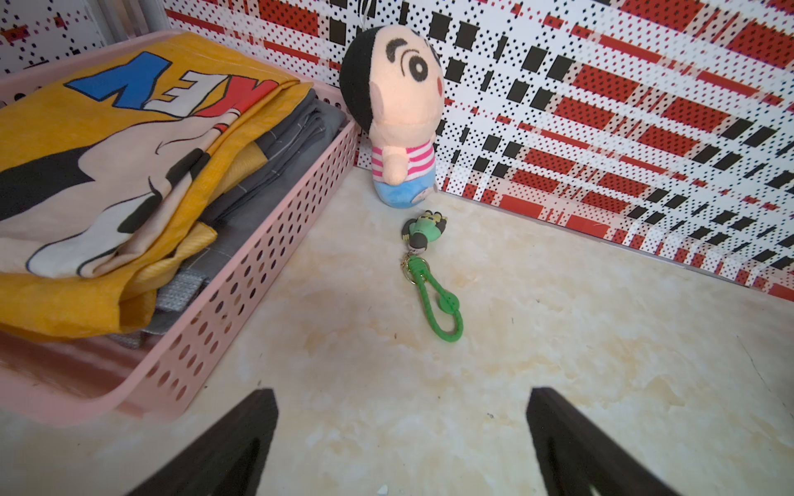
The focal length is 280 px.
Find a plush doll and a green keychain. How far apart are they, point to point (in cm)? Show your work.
Plush doll: at (390, 75), depth ≈ 24.2 cm
Green keychain: at (423, 230), depth ≈ 31.9 cm
Offset in the image plane ≈ 12.7 cm
Depth offset = 31.9 − 24.2 = 7.7 cm
Total distance = √(offset in the image plane² + depth offset²) = √(12.7² + 7.7²) = 14.9 cm
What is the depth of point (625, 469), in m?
0.061
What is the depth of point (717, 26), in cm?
27.0
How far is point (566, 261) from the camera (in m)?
0.379
